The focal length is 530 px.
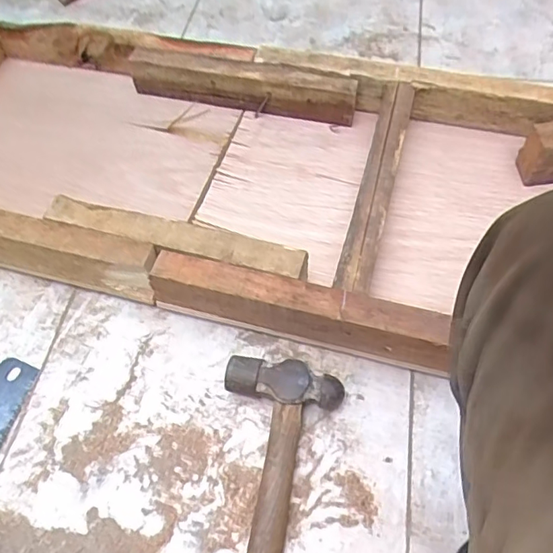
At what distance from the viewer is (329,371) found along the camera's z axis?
569mm

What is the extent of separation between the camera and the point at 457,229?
63.4cm

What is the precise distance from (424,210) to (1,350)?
51.9cm

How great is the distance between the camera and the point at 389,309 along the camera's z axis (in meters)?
0.520

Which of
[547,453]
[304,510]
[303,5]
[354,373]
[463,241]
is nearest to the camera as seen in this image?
[547,453]

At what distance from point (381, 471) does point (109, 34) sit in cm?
64.8

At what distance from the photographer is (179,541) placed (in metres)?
0.484

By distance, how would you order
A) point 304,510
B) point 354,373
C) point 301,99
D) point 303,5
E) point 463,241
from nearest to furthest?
point 304,510 < point 354,373 < point 463,241 < point 301,99 < point 303,5

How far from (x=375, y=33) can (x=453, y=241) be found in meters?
0.366

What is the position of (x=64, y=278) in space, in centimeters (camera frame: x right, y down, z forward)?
(-23.9, 0.3, 59.8)

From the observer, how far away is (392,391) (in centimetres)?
55.2

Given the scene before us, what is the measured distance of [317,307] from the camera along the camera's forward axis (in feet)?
1.704

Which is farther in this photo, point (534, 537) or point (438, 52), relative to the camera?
point (438, 52)

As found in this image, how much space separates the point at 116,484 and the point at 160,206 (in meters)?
0.324

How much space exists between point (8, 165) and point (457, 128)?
0.592 metres

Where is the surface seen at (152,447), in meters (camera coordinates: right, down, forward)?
(-0.124, 0.170, 0.528)

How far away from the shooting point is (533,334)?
145 millimetres

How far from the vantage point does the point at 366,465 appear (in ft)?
1.688

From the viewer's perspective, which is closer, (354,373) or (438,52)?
(354,373)

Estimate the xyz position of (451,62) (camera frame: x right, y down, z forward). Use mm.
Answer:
(271, -331, 821)

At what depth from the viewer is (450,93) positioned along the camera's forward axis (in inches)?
27.05

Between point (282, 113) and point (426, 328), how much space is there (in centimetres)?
36.2

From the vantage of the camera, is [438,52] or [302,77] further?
[438,52]
